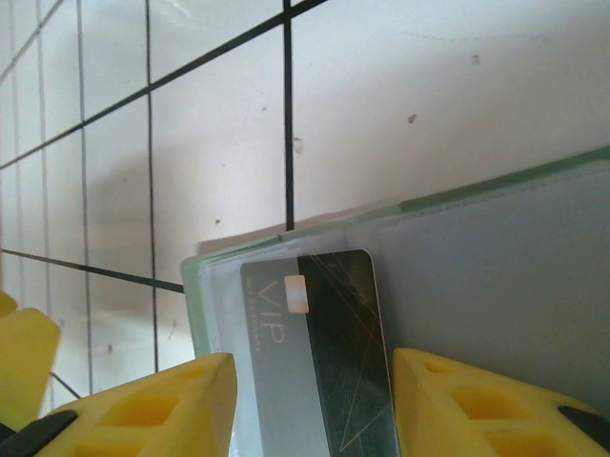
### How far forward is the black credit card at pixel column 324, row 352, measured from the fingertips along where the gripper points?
1.3cm

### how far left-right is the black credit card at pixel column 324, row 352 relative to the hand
0.4cm right

